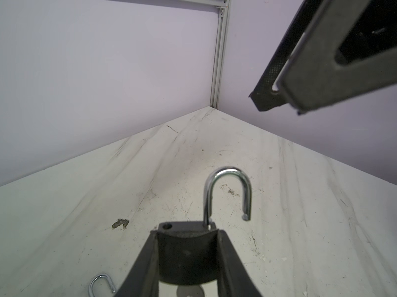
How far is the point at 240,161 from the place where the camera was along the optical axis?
510 mm

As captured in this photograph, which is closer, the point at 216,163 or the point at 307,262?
the point at 307,262

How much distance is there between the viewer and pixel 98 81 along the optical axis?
454 millimetres

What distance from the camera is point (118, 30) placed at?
0.440 m

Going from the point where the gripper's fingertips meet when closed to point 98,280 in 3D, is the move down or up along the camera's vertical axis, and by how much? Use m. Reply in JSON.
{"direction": "down", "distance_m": 0.142}

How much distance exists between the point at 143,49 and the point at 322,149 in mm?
684

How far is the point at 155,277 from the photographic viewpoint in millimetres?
79

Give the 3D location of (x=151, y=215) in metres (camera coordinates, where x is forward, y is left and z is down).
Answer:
(0.346, 0.099, 0.132)

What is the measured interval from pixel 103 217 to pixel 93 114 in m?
0.294

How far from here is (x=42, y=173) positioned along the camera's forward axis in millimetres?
408

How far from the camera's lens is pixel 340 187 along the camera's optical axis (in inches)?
17.86

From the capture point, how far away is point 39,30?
0.335m

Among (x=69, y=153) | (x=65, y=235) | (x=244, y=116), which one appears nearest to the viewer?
(x=65, y=235)

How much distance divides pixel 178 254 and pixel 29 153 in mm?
533

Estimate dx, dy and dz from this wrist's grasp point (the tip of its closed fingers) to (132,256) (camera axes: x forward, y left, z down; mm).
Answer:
(189, 107, 124)

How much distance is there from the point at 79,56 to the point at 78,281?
45.3cm

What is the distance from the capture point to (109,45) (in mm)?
440

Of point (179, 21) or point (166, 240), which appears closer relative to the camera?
point (166, 240)

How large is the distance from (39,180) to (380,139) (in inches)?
36.49

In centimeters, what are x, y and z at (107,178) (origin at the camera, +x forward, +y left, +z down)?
(41.5, 23.2, 7.1)

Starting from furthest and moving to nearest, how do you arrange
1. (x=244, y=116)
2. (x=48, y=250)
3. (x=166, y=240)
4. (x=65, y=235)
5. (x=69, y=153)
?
(x=244, y=116), (x=69, y=153), (x=65, y=235), (x=48, y=250), (x=166, y=240)

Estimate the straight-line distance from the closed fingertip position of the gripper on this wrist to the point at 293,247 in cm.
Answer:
31.4

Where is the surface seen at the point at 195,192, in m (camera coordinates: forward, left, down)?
(0.405, 0.010, 0.098)

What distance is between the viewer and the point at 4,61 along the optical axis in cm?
31.6

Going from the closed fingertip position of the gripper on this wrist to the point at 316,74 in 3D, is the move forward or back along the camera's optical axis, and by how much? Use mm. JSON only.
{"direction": "back", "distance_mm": 36}

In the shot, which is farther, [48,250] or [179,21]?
[179,21]
